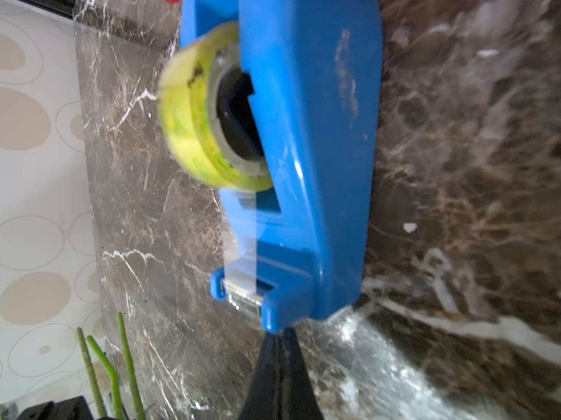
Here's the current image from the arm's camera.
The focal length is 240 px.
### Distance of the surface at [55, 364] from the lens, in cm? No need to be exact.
53 centimeters

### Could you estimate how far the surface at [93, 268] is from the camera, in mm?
561 millimeters

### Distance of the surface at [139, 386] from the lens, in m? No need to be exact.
0.36 meters

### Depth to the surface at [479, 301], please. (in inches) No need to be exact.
3 inches

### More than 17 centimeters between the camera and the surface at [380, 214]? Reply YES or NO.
NO

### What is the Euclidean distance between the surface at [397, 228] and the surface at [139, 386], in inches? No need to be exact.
18 inches

